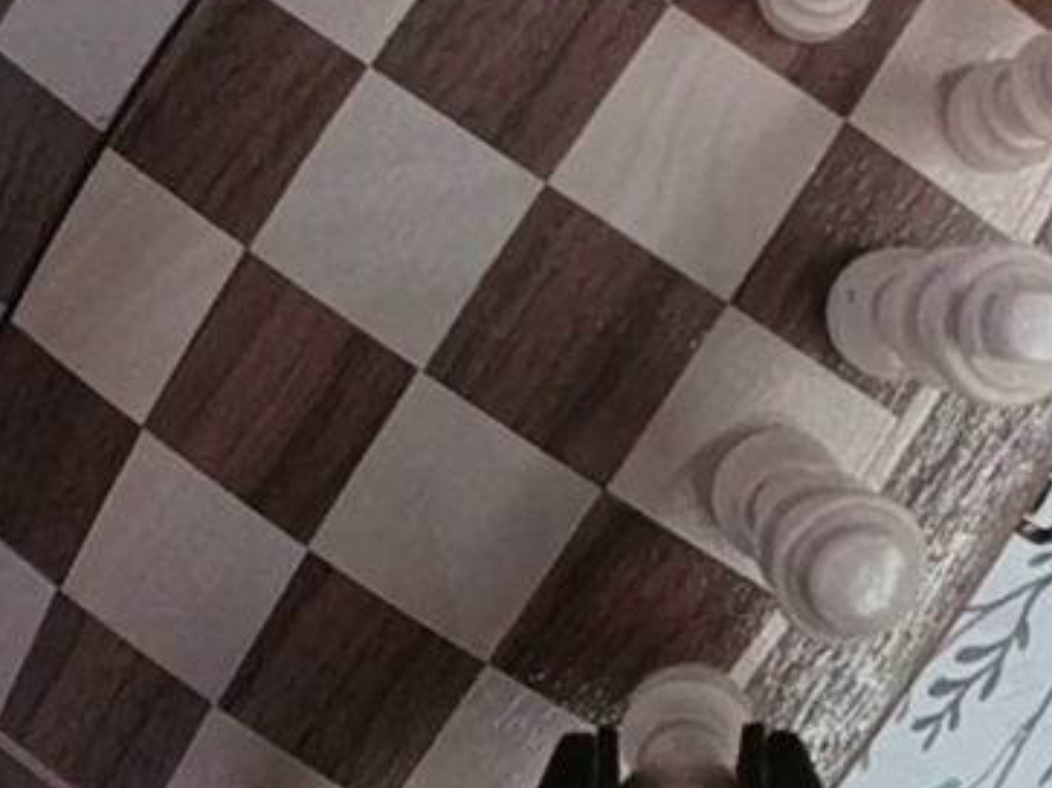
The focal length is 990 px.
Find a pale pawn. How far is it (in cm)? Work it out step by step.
Location: (841, 560)
Edge pixels: (764, 573), (873, 491)
Size in the image = √((873 - 764)² + (573 - 491)²) = 136 px
Actual size ≈ 1.3 cm
Depth = focal length · actual size / size in the image = 990 · 1.3 / 136 = 9.5 cm
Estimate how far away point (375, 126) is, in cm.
13.0
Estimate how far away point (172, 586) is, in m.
0.126
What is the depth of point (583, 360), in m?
0.133
